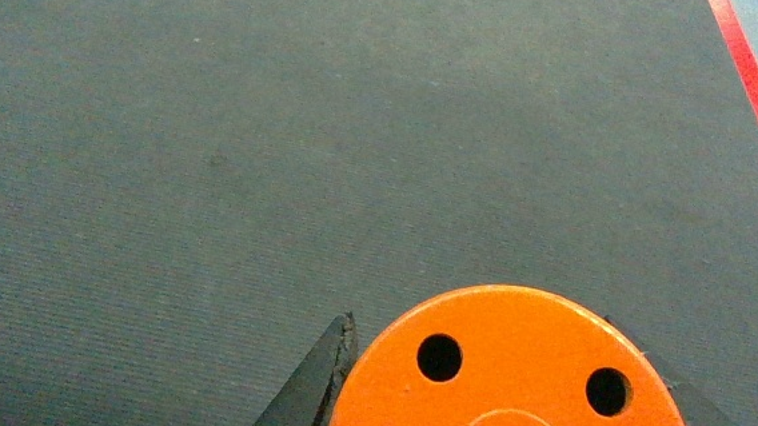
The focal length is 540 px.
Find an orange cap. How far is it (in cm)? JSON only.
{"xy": [511, 403], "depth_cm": 6.6}
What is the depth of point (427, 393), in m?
0.07
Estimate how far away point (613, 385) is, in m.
0.07
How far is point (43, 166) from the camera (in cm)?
28.9
